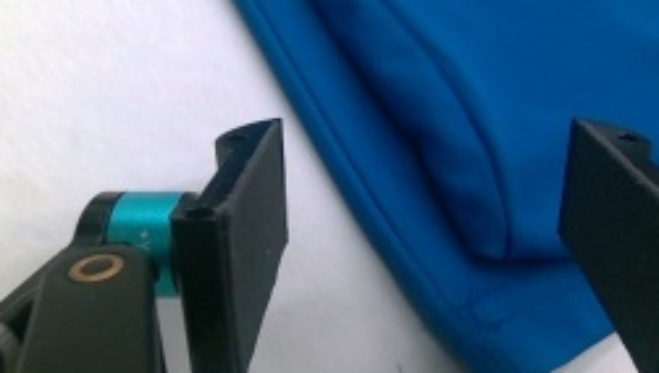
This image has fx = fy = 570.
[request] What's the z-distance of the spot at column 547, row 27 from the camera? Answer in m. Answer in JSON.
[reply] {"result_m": 0.176}
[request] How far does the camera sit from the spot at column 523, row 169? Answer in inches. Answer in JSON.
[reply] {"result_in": 5.1}
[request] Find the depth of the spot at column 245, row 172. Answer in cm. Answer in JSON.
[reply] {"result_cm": 8.3}
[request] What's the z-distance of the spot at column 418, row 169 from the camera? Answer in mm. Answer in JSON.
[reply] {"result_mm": 138}
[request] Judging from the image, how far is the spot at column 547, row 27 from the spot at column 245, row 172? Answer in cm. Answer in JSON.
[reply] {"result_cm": 13.4}
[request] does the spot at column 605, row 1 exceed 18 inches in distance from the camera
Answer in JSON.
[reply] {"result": false}
